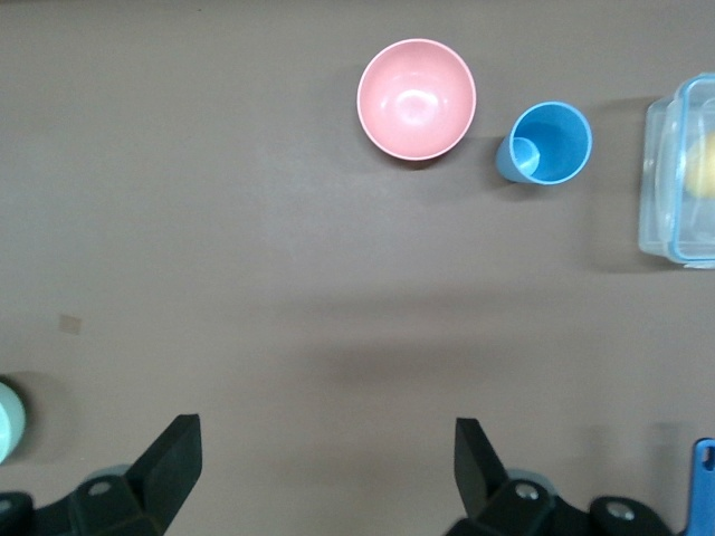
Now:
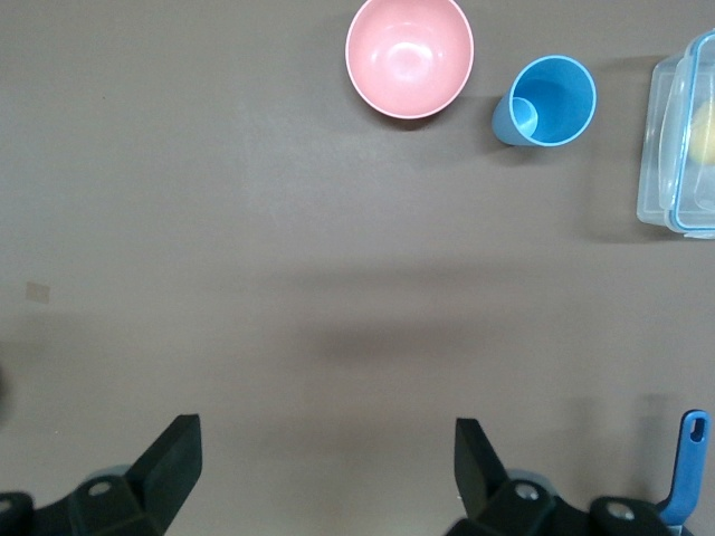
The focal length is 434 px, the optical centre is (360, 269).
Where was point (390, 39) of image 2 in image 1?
[398, 88]
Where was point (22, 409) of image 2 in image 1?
[51, 436]
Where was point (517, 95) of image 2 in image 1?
[519, 136]
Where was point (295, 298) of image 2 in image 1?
[311, 329]
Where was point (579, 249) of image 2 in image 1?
[583, 279]
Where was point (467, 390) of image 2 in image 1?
[478, 418]
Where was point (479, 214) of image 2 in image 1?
[486, 247]
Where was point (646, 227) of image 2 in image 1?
[648, 257]
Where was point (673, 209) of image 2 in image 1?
[672, 240]
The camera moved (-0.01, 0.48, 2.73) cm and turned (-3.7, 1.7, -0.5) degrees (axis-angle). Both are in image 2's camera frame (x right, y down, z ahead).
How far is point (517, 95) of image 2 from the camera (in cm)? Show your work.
Match in image 1: (519, 136)
Lens distortion: small
Corrected for the turn = (519, 136) rotated by (3.7, -1.7, 0.5) degrees = (509, 108)
Parallax in y = 108 − 95 = 13 px
Pixels from centre = 108 − 269 = -161 px
Depth = (focal length × move down − pixels from centre × move ahead) / parallax = (434 × 0.48 − (-161) × 2.73) / 13 = (208.32 − (-439.53)) / 13 = 647.85 / 13 = 49.8 cm
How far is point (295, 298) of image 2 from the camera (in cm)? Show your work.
Match in image 1: (311, 329)
Lens distortion: small
Corrected for the turn = (311, 329) rotated by (3.7, -1.7, 0.5) degrees = (298, 300)
Parallax in x = 298 − 295 = 3 px, too small to triangulate
Depth ≈ 54.6 cm
